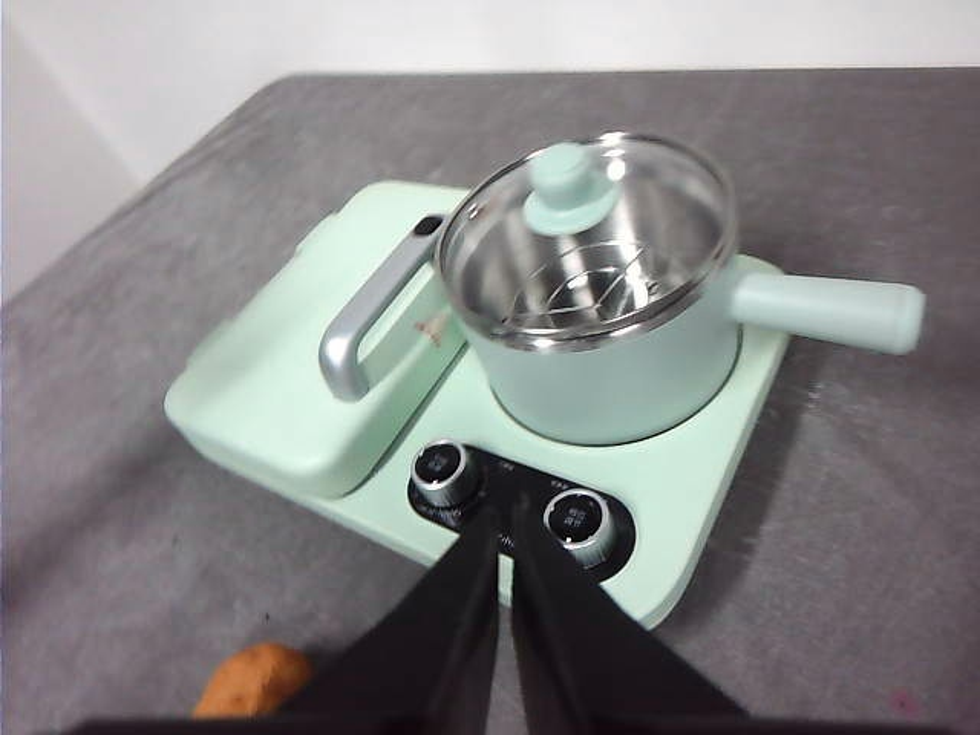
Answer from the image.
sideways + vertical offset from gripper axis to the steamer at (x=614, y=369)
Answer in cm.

The gripper should go 5.3cm to the right and 4.9cm down.

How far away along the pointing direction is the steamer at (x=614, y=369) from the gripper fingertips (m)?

0.201m.

